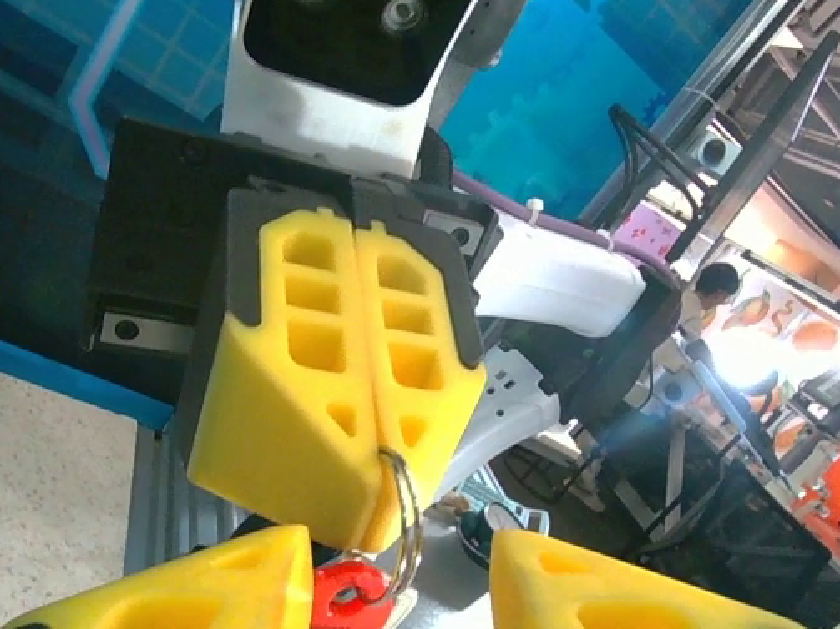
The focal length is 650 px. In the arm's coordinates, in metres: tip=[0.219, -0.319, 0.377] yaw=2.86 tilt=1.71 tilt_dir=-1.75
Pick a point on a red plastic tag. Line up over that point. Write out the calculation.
Red plastic tag: pixel (343, 614)
Where the gripper would land: (355, 617)
Gap right in the image ≈ 0.000 m
Gap up in the image ≈ 0.003 m
Image right, in the arm's axes = (cos(yaw), sin(yaw)) = (cos(2.86), sin(2.86)) = (-0.961, 0.278)
Image up, in the arm's axes = (-sin(yaw), cos(yaw)) = (-0.278, -0.961)
Move = gap right × image right + gap up × image up = 0.000 × (-0.961, 0.278) + 0.003 × (-0.278, -0.961) = (-0.001, -0.003) m
Goal = tip + move = (0.219, -0.319) + (-0.001, -0.003) = (0.218, -0.322) m
Distance to move = √((-0.001)² + (-0.003)²) = 0.003 m
Lined up before moving (within 0.02 m)? 0.003 < 0.02, so yes
